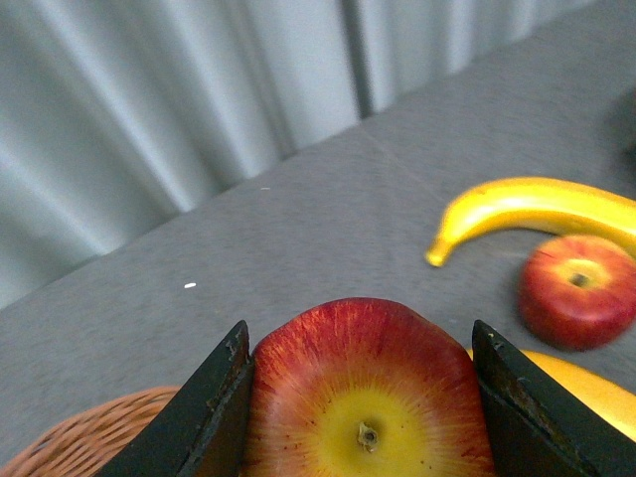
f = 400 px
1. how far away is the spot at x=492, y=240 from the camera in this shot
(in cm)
I'd say 33.3 centimeters.
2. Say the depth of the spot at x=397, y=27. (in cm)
That's 44.5 centimeters.
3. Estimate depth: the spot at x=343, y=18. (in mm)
406 millimeters or so.
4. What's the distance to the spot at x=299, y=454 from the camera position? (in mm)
83 millimeters from the camera.
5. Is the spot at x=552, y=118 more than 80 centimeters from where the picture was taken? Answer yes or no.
No.
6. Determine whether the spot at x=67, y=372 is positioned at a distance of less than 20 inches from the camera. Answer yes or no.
Yes.
